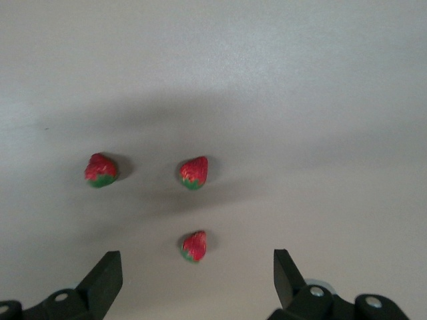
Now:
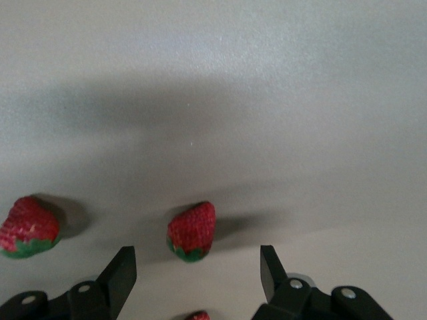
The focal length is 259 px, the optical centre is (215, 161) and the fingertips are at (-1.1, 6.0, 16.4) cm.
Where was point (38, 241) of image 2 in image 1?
[107, 175]
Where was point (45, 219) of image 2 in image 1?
[110, 164]
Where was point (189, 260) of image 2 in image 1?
[191, 189]
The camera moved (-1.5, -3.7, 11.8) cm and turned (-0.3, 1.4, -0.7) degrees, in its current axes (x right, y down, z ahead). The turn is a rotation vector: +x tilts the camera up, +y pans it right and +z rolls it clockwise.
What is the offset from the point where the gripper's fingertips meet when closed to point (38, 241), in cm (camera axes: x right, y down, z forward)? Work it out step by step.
In image 1: (107, 175)
Lens distortion: small
With the camera's turn undone = (107, 175) rotated by (0.3, -1.4, 0.7) degrees = (99, 172)
Shift in y = 172 - 241 = -69 px
Pixels from centre = 172 - 161 = 11 px
Depth = (focal length · move down - pixels from centre · move ahead) / shift = (259 · (-3.7) - 11 · 11.8) / (-69) = (-958.3 - 129.8) / (-69) = -1088.1 / (-69) = 15.8 cm
Right of the camera = (x - centre x) · depth / focal length = (38 - 215) · 15.8 / 259 = -10.8 cm
Down from the camera = (y - centre y) · depth / focal length = (241 - 161) · 15.8 / 259 = 4.9 cm
From the fingertips = (right, down, depth) - fingertips = (-10.8, 4.9, 15.8) - (-1.1, 6.0, 16.4) = (-9.7, -1.1, -0.6) cm
Between the fingers? no
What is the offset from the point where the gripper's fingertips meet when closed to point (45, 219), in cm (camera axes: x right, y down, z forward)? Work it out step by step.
In image 1: (110, 164)
Lens distortion: small
With the camera's turn undone = (110, 164) rotated by (0.3, -1.4, 0.7) degrees = (103, 161)
Shift in x = 103 - 45 = 58 px
Pixels from centre = 103 - 215 = -112 px
Depth = (focal length · move right - pixels from centre · move ahead) / shift = (259 · (-1.5) - (-112) · 11.8) / 58 = (-388.5 - (-1321.6)) / 58 = 933.1 / 58 = 16.1 cm
Right of the camera ≈ -10.7 cm
Down from the camera ≈ 3.7 cm
From the fingertips = (right, down, depth) - fingertips = (-10.7, 3.7, 16.1) - (-1.1, 6.0, 16.4) = (-9.6, -2.3, -0.3) cm
Between the fingers? no
